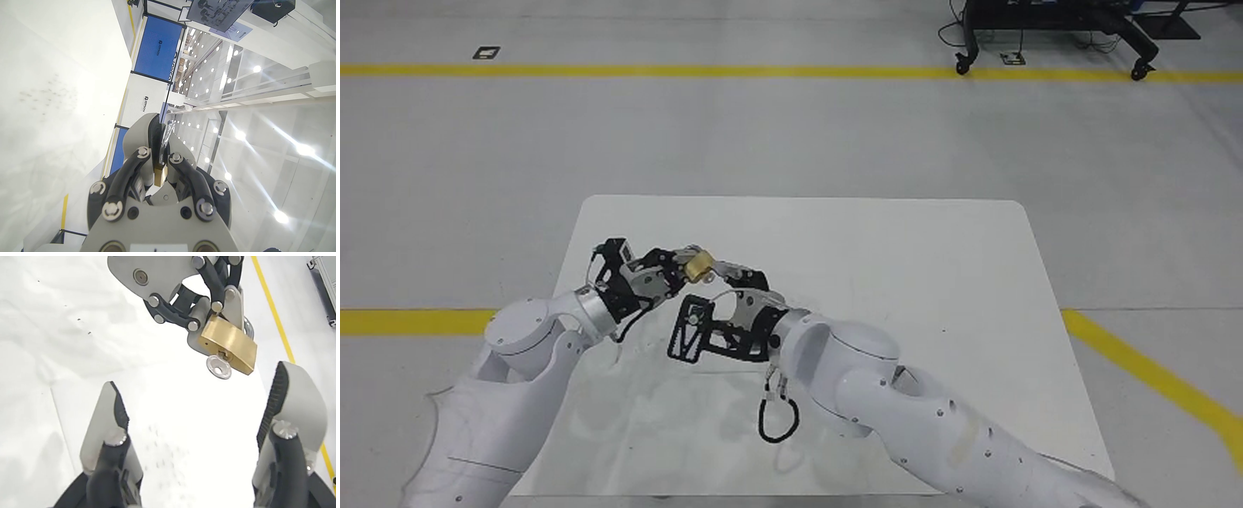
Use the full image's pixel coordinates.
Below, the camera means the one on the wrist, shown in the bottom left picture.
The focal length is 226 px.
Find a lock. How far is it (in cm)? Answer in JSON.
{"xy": [229, 343], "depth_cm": 15.7}
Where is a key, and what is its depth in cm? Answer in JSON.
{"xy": [219, 365], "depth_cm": 15.5}
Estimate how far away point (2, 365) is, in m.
0.251
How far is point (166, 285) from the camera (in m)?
0.153
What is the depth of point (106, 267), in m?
0.364
